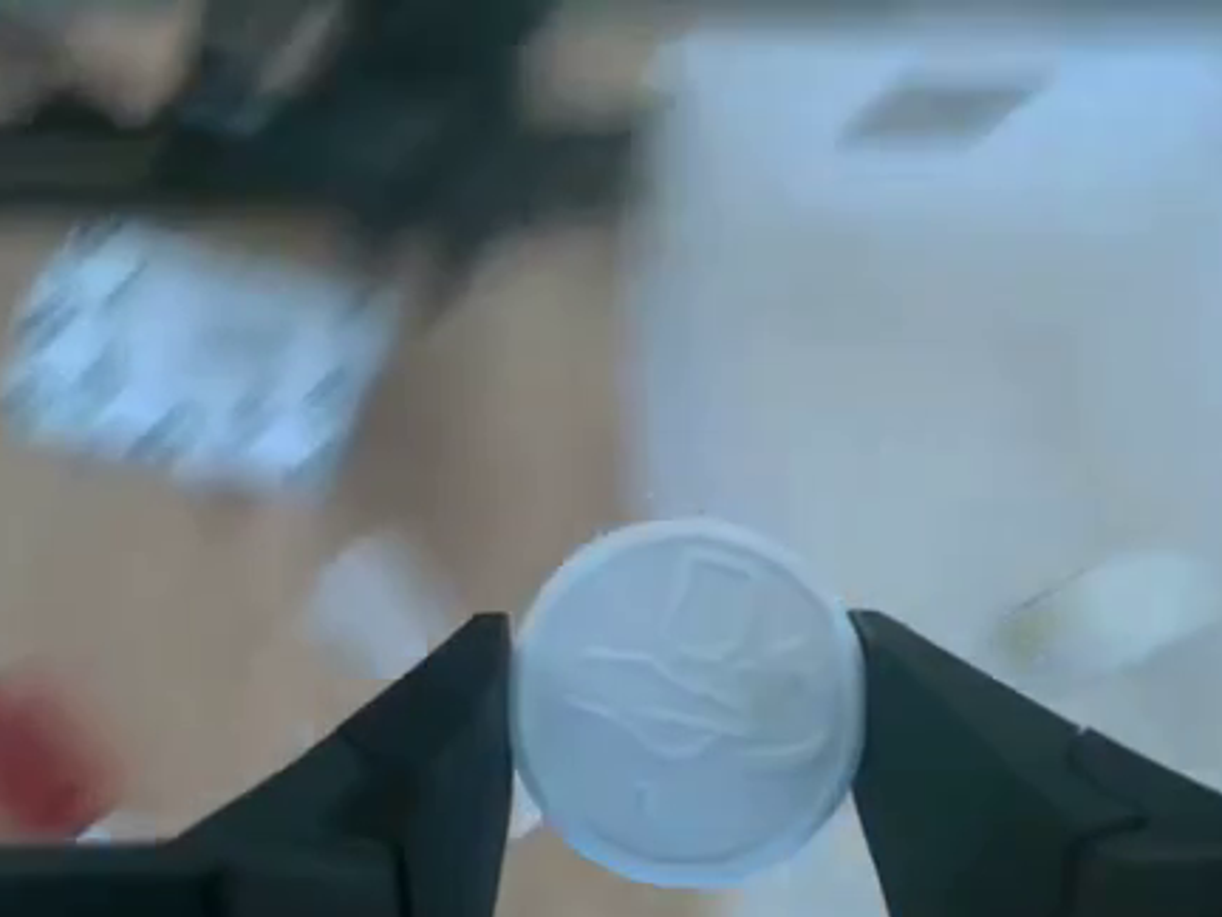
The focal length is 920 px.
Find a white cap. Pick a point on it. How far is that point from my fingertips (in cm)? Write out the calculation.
Where the fingertips would meet: at (652, 665), depth: about 10.9 cm
White cap: at (691, 660), depth: about 9.3 cm
Ahead = object depth - fingertip depth = 9.3 - 10.9 = -1.6 cm
Right of the fingertips: about 0.2 cm
Down from the fingertips: about -0.3 cm
Total distance = sqrt(ahead^2 + right^2 + down^2) = sqrt((-1.6)^2 + 0.2^2 + (-0.3)^2) = 1.6 cm
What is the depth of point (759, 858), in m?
0.091
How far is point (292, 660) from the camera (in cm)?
45.9
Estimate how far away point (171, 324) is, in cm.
48.4
